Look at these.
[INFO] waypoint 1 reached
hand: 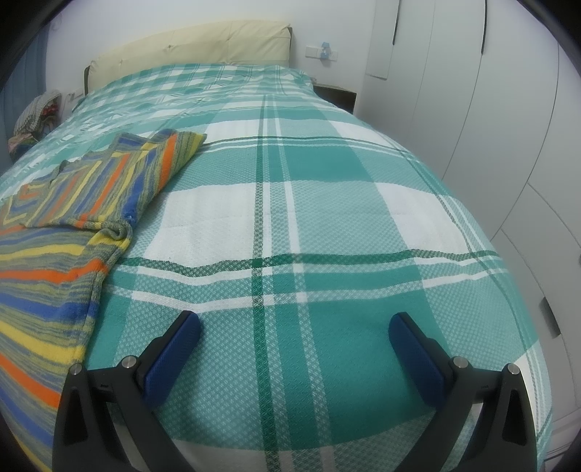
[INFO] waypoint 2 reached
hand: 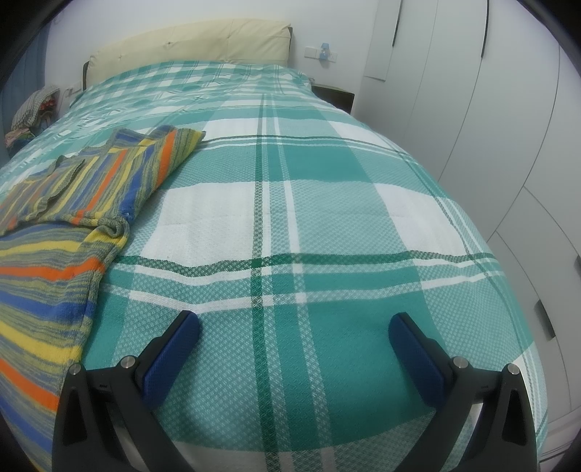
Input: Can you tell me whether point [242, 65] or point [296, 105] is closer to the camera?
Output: point [296, 105]
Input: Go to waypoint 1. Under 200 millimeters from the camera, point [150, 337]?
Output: yes
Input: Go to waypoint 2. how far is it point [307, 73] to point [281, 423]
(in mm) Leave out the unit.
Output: 1890
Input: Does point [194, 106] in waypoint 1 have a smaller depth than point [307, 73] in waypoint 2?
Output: yes
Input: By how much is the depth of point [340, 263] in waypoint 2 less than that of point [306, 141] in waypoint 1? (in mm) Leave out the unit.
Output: 108
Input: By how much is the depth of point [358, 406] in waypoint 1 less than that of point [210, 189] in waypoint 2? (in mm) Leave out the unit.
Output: 85
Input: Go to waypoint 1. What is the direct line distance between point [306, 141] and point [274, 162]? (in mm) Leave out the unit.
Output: 65
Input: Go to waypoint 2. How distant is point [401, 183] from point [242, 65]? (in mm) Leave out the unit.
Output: 1374
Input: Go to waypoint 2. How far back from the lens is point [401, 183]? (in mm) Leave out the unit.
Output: 193
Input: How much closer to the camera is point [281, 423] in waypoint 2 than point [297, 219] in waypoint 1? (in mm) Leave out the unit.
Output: 77
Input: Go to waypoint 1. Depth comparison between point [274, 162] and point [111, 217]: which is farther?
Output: point [274, 162]
